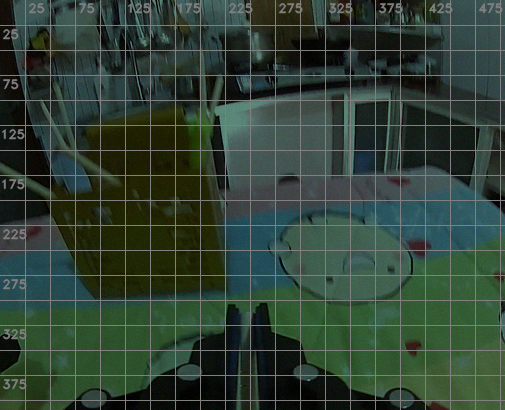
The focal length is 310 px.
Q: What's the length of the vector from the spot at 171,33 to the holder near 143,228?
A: About 140 centimeters apart.
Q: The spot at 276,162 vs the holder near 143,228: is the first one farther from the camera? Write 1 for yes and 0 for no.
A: 1
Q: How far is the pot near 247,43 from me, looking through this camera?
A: Looks like 120 centimeters.
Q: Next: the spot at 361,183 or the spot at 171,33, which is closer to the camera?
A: Should be the spot at 361,183.
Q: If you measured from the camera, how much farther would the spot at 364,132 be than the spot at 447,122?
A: Around 28 centimeters deeper.
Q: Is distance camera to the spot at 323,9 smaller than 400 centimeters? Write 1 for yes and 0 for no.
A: 1
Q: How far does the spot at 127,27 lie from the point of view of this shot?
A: Somewhere near 120 centimeters.
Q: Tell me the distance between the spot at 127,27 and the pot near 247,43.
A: Roughly 58 centimeters in a straight line.
